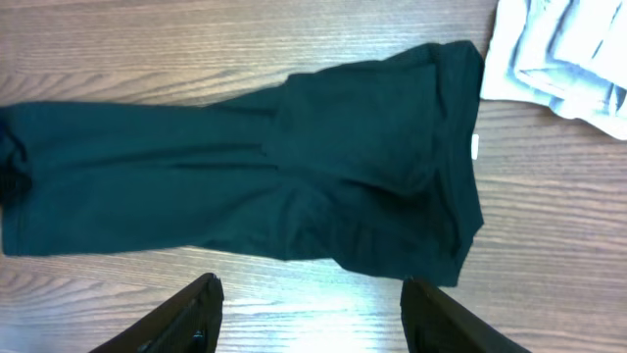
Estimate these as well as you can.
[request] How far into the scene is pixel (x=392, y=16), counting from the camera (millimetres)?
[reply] 344 millimetres
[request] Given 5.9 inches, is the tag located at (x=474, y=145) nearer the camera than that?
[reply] No
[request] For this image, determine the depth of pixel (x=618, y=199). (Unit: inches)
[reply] 12.6 inches
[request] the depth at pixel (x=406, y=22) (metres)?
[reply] 0.342 metres
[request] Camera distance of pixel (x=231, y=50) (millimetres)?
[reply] 379 millimetres
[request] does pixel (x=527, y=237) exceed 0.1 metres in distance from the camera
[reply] Yes
